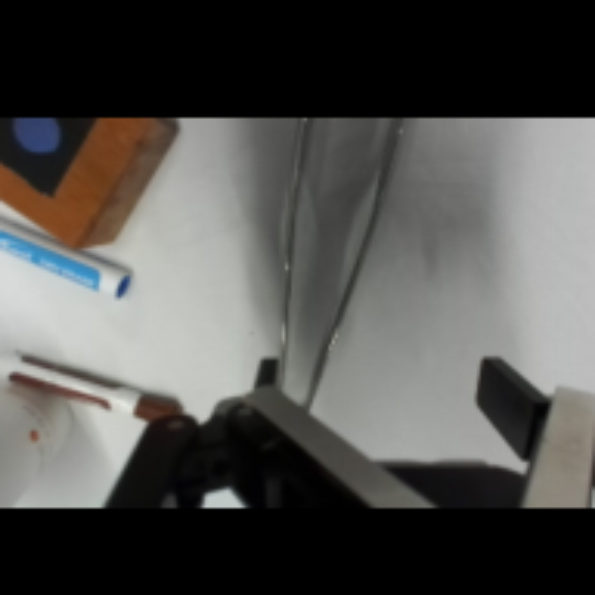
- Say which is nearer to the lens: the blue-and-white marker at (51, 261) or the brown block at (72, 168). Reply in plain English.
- Of the blue-and-white marker at (51, 261) and the brown block at (72, 168), nearest the camera position is the brown block.
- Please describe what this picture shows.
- A gripper is positioned over a white surface on which there are markers, a brown block and a pair of thin metallic rods or wires.
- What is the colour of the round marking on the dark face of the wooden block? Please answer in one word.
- Blue
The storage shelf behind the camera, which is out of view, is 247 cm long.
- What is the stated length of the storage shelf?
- 247 cm
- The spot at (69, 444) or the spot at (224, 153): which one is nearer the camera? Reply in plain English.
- When the spot at (69, 444) and the spot at (224, 153) are compared by distance to the camera, the closer is the spot at (224, 153).
